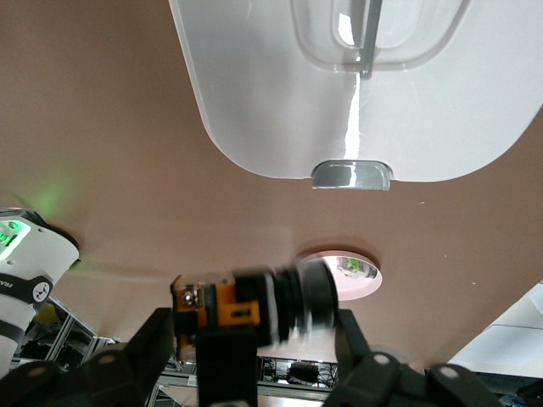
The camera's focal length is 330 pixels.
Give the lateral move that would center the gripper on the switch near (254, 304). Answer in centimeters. 0.2 centimetres to the right
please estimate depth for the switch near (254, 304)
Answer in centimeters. 14.3 centimetres
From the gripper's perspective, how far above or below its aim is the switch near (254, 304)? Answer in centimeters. 2.1 centimetres up
